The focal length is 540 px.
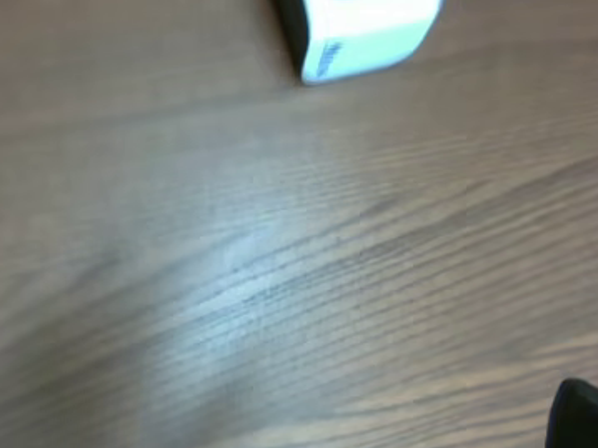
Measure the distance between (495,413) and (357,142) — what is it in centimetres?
19.7

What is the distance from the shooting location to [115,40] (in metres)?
0.344

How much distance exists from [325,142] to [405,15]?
9.2 cm

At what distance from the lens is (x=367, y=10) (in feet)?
1.051

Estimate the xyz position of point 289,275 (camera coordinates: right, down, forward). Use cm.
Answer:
(-0.7, 3.2, 34.1)

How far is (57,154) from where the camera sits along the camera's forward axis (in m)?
0.322

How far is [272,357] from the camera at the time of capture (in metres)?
0.329

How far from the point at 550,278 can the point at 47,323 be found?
328mm

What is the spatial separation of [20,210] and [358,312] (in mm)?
217

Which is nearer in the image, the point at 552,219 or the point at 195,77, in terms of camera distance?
the point at 195,77

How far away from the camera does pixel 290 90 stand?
1.202ft

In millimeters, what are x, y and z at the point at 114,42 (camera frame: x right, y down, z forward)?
(-121, -119, 344)

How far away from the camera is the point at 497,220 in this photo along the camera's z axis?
384mm

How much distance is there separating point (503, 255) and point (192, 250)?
0.691 ft

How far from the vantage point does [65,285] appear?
0.308 metres

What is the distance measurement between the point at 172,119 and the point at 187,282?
105mm

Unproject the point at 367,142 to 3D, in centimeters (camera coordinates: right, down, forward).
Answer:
(4.5, -5.5, 37.2)

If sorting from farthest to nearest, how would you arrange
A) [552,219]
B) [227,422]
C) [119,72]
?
[552,219], [119,72], [227,422]

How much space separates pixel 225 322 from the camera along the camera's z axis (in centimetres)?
32.6

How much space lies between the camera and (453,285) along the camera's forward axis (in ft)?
1.202

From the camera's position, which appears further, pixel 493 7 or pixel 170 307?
pixel 493 7

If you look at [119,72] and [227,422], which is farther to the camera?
[119,72]

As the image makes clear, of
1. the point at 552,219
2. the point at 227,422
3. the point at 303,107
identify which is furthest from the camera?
the point at 552,219
